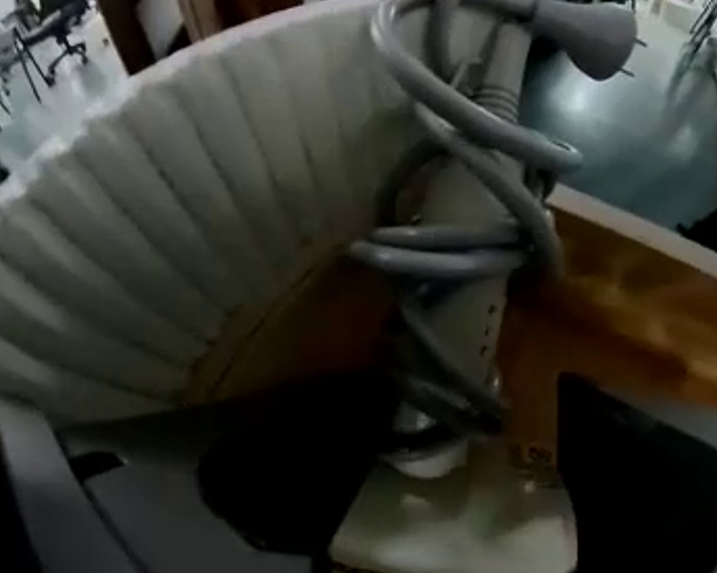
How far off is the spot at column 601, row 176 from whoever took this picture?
92.4 centimetres, roughly.
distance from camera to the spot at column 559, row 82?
Maybe 119.6 centimetres.
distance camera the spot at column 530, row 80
That's 123.4 centimetres.
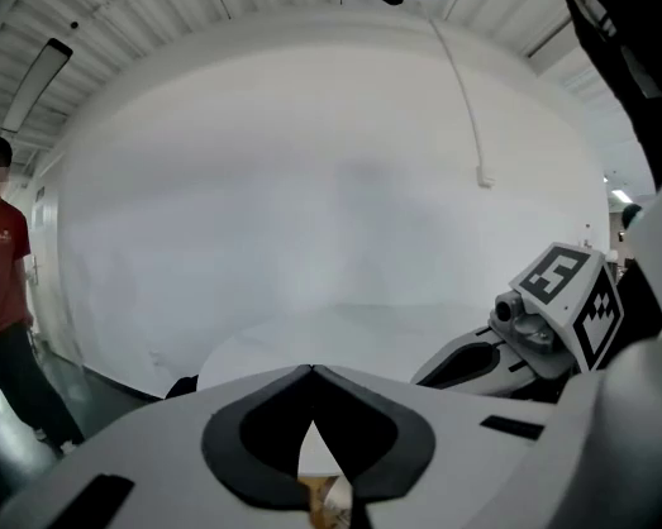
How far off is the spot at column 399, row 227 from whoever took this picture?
69.4 centimetres, roughly.
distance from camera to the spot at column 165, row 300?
Maybe 69.4 centimetres.
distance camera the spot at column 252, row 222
That's 67.6 centimetres.
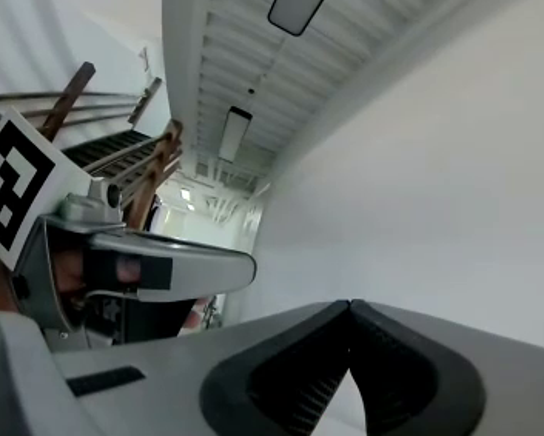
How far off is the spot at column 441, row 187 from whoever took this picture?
45.0 centimetres, roughly.
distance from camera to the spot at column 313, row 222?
Maybe 118.2 centimetres.
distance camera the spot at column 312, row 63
That's 133.8 centimetres.
